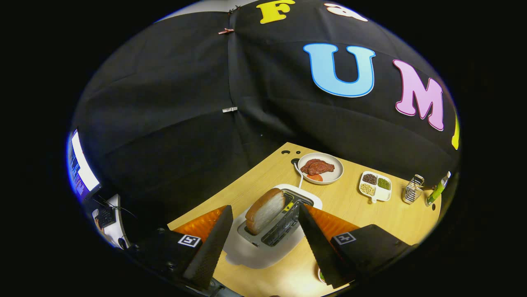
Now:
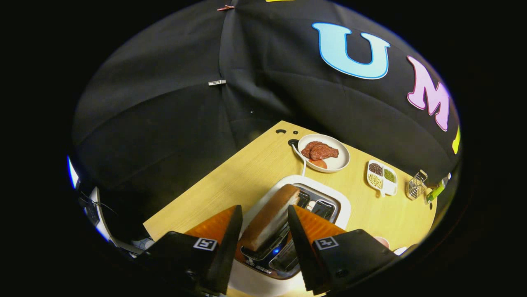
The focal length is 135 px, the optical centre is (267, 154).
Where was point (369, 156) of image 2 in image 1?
[365, 168]
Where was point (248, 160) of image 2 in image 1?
[257, 176]
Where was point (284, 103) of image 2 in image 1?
[288, 126]
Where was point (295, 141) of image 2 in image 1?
[297, 159]
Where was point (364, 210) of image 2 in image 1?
[355, 216]
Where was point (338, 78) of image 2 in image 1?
[330, 100]
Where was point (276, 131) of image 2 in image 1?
[282, 152]
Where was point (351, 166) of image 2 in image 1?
[345, 178]
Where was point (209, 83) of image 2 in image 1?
[223, 110]
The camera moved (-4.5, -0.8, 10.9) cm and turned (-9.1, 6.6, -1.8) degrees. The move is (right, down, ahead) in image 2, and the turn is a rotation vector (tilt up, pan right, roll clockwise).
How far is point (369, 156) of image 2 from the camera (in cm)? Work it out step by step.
Match in image 1: (365, 168)
Lens distortion: too large to triangulate
Depth ~ 46.8 cm
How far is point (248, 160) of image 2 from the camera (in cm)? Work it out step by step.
Match in image 1: (257, 176)
Lens distortion: small
With the camera's turn undone = (257, 176) rotated by (9.1, -6.6, 1.8) degrees = (241, 154)
Parallax in x = 241 - 248 = -7 px, too small to triangulate
Depth ~ 44.2 cm
